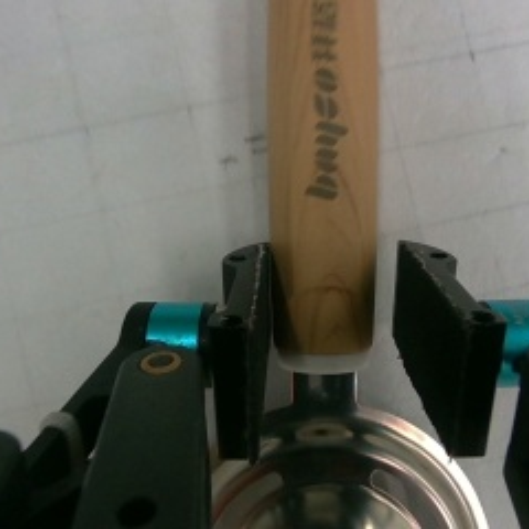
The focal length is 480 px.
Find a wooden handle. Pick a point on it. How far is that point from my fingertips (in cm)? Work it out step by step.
Where the fingertips would meet: at (321, 292), depth ≈ 11.2 cm
Wooden handle: at (320, 29), depth ≈ 8.5 cm
Forward = object depth - fingertip depth = 8.5 - 11.2 = -2.7 cm
Right of the fingertips ≈ -0.2 cm
Down from the fingertips ≈ -4.8 cm
Distance = √(forward² + right² + down²) = √((-2.7)² + (-0.2)² + (-4.8)²) = 5.5 cm
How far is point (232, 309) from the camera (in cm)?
7.0
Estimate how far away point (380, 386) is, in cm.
10.7
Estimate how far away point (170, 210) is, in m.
0.110
